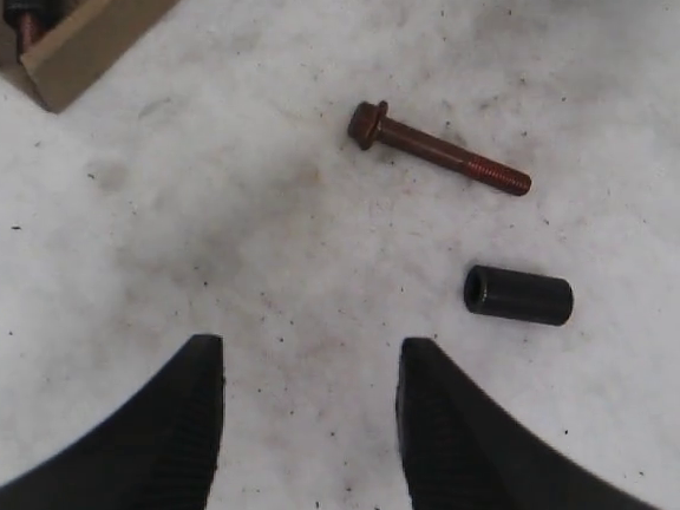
Operator: Before I do anything, I need to know how wide the short black sleeve at pixel 518,294 is. Report lengths in mm.
Robot: 17 mm
Operator: How far from the camera would you say the rusty bolt at pixel 436,149 is (mm)?
Robot: 221 mm
Operator: If you stretched a string from the rusty bolt at pixel 436,149 straight to the short black sleeve at pixel 518,294, how long would it be (mm)?
Robot: 60 mm
